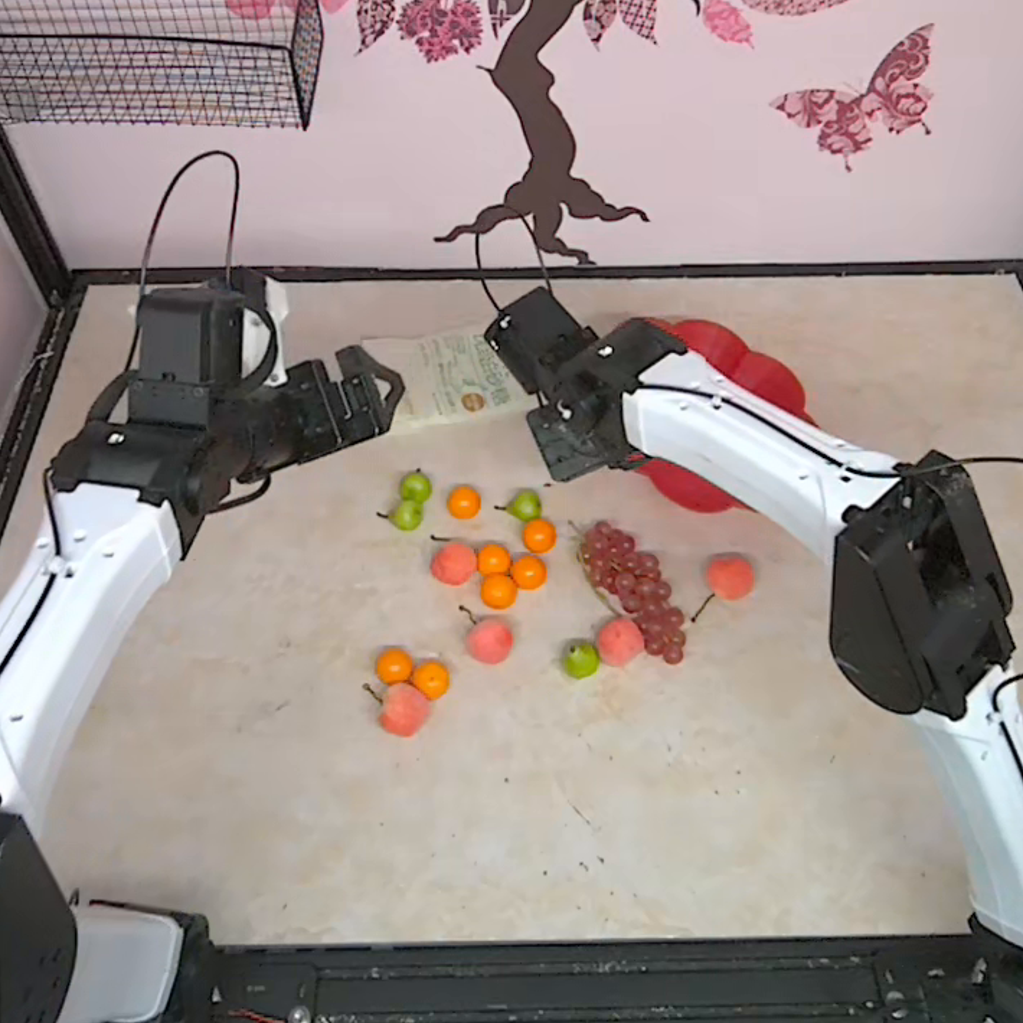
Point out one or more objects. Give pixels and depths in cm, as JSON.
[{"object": "pink fake peach", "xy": [489, 640], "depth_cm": 90.6}, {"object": "pink fake peach", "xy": [404, 711], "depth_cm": 86.7}]
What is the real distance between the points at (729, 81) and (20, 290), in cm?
83.1
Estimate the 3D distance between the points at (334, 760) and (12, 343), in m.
0.610
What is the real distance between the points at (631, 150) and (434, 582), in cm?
52.9
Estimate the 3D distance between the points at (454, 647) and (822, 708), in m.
0.326
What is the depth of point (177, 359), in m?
0.619
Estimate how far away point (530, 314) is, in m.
0.782
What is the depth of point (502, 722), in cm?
90.1
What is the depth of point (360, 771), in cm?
88.0
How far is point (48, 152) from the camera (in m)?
1.293
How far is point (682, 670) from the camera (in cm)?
92.2
